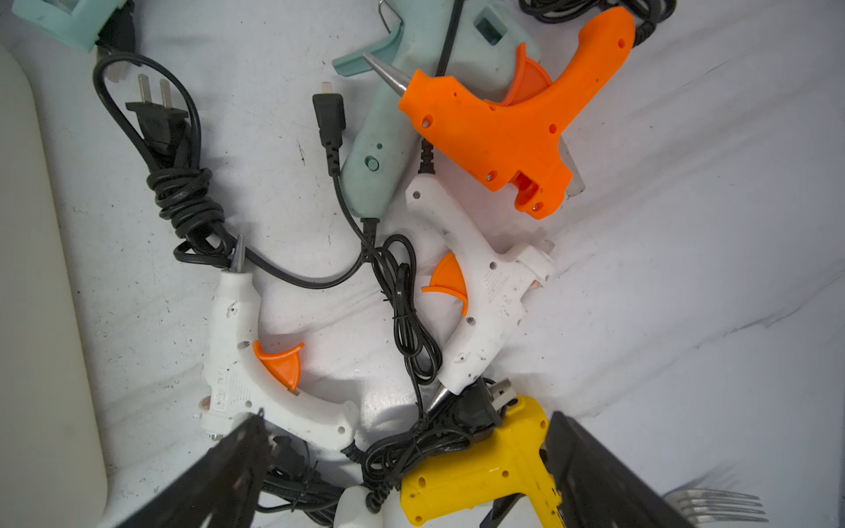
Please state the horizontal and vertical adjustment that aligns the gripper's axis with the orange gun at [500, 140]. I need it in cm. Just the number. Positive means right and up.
(4.5, 7.3)
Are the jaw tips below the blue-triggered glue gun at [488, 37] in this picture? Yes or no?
yes
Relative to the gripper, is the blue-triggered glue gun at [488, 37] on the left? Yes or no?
no
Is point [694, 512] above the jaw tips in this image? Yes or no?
no
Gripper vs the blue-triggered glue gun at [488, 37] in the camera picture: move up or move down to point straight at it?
up
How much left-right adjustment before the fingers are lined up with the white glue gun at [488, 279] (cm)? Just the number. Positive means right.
4.7
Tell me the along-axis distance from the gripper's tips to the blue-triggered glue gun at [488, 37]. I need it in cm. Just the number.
14.2
